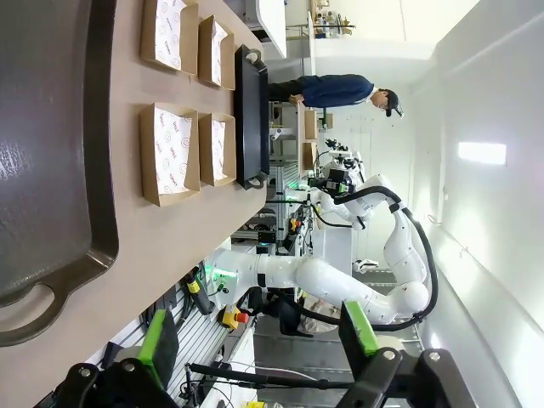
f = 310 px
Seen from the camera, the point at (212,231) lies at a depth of 68 centimetres.
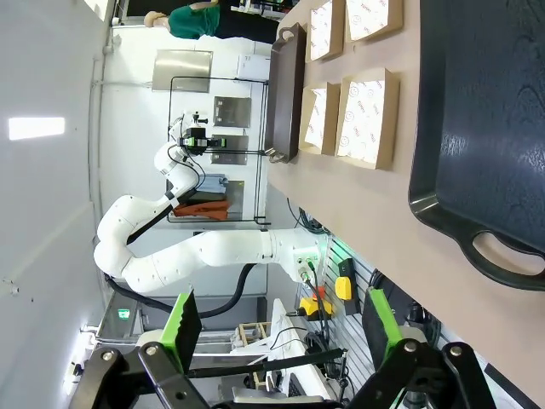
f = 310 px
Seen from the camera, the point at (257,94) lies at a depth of 411 centimetres.
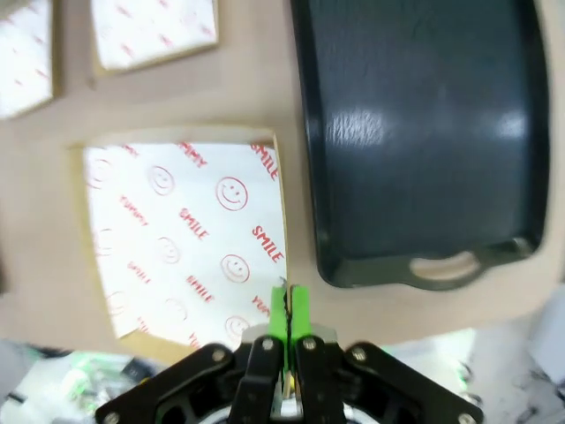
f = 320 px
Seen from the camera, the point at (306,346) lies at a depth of 10 centimetres.
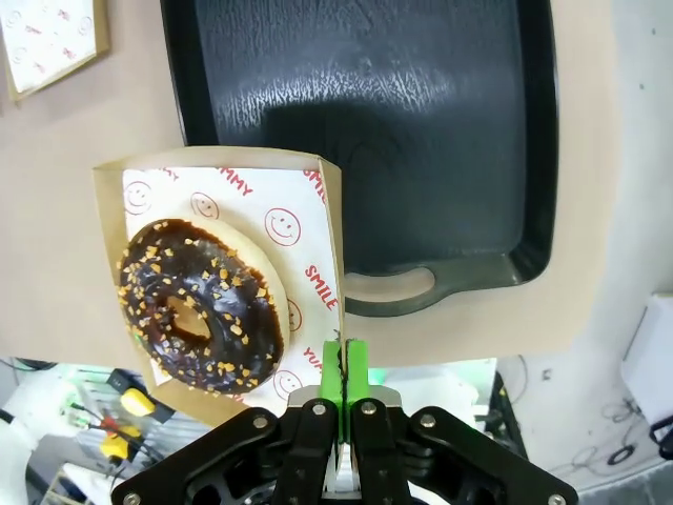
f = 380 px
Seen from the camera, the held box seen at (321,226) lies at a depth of 14 centimetres.
